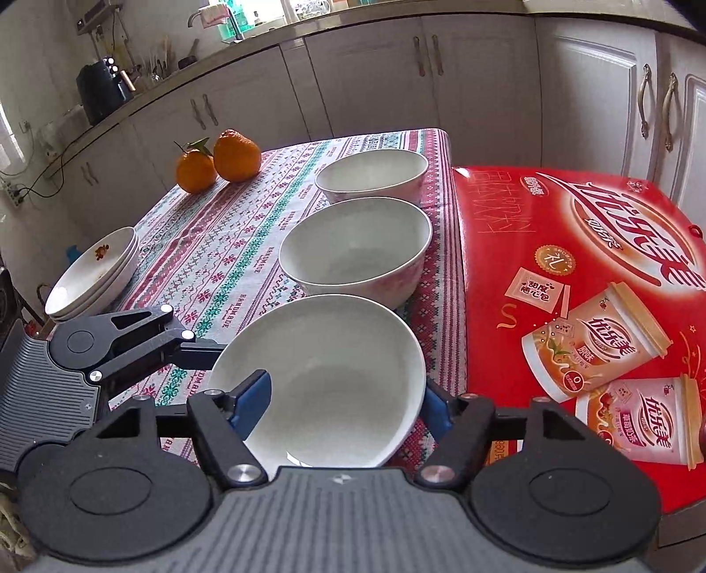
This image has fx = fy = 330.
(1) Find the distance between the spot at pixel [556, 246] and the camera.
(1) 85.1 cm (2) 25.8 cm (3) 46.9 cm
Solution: (2) 25.8 cm
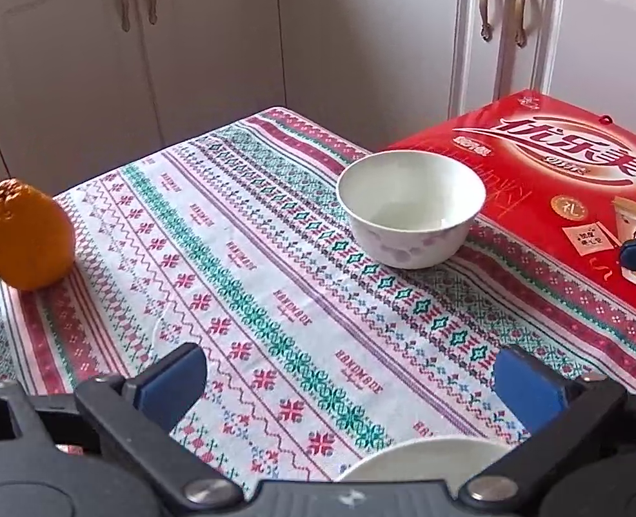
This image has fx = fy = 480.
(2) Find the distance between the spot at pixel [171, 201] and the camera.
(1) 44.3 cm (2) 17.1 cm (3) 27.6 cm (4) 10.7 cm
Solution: (1) 44.3 cm
